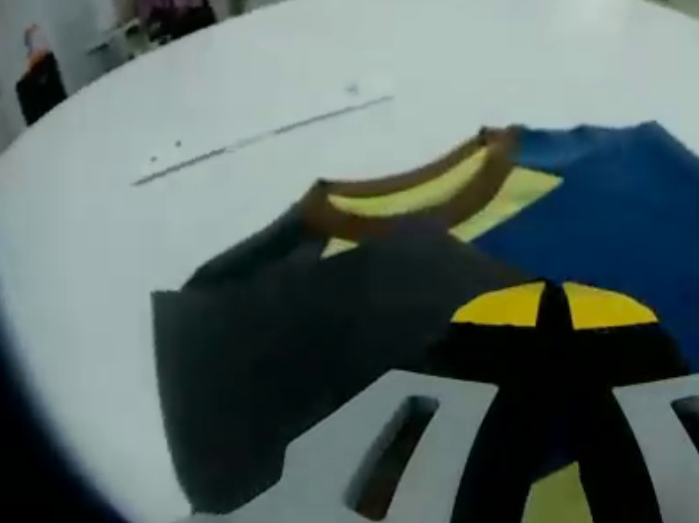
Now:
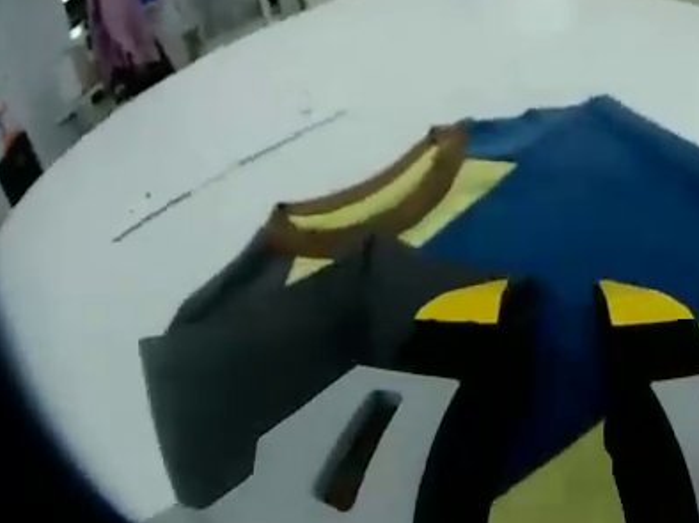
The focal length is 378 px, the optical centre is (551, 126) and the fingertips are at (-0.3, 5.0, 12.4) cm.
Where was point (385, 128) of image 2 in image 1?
[432, 120]
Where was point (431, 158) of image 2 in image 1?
[481, 160]
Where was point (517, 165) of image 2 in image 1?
[563, 180]
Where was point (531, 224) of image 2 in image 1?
[572, 242]
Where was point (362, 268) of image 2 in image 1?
[397, 257]
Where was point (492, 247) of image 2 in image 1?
[531, 255]
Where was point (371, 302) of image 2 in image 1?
[406, 296]
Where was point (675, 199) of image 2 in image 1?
out of view
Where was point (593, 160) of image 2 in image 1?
[637, 186]
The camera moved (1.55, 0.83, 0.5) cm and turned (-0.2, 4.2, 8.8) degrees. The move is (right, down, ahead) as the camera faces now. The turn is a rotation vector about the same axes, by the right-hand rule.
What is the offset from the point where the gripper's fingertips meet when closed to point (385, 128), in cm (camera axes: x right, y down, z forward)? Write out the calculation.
Same point in image 1: (432, 120)
Lens distortion: too large to triangulate
Depth ≈ 26.8 cm
Right of the camera ≈ -12.6 cm
Down from the camera ≈ 0.1 cm
From the fingertips = (right, down, depth) − fingertips = (-12.6, 0.1, 26.8) − (-0.3, 5.0, 12.4) = (-12.3, -4.9, 14.4) cm
Between the fingers? no
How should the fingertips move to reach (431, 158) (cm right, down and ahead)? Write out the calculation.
Same point in image 1: (481, 160)
Lens distortion: too large to triangulate
Depth ≈ 22.5 cm
Right of the camera ≈ -7.4 cm
Down from the camera ≈ 2.0 cm
From the fingertips = (right, down, depth) − fingertips = (-7.4, 2.0, 22.5) − (-0.3, 5.0, 12.4) = (-7.1, -3.0, 10.1) cm
Between the fingers? no
